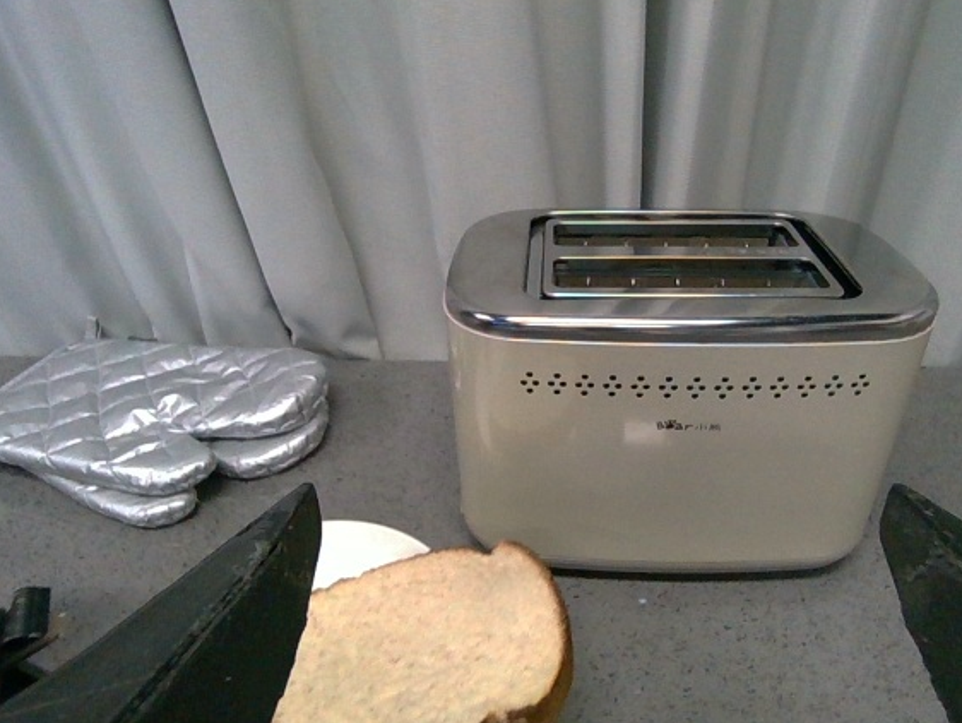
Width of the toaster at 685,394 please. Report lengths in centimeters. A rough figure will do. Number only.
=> 23
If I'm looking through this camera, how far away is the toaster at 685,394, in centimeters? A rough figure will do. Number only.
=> 33
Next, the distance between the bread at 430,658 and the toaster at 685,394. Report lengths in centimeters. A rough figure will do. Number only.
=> 17
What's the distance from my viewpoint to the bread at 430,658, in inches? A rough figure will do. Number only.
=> 12
